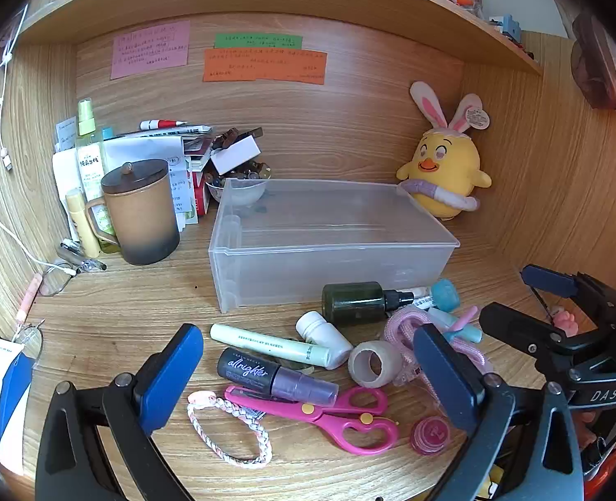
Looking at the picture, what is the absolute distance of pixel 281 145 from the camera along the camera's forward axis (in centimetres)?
43.0

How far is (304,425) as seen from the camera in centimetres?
15.6

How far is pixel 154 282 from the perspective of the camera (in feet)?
0.84

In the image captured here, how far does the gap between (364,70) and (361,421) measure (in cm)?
51.1

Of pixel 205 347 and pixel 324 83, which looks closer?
pixel 205 347

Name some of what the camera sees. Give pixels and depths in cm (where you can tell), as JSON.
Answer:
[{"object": "tape roll", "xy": [372, 365], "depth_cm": 20.0}, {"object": "dark green bottle", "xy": [357, 303], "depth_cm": 22.0}, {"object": "braided bracelet", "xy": [230, 429]}, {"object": "empty clear plastic bin", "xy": [329, 235]}, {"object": "brown lidded mug", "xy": [139, 210], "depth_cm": 23.3}, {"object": "spray bottle", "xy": [90, 152]}]

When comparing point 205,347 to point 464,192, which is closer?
point 205,347

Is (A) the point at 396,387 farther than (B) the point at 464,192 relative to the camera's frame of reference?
No

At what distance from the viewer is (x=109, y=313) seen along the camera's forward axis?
208 mm

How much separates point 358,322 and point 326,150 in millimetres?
347

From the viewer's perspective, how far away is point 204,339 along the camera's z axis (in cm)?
20.9

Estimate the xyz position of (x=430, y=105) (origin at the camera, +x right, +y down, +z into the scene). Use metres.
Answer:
(0.241, -0.288, 0.399)

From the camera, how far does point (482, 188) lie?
0.42m

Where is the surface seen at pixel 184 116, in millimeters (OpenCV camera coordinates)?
(-210, -228, 352)

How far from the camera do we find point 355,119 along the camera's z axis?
43.1 centimetres

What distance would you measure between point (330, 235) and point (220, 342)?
0.22 m

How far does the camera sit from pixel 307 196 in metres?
0.35

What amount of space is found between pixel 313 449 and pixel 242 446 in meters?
0.05
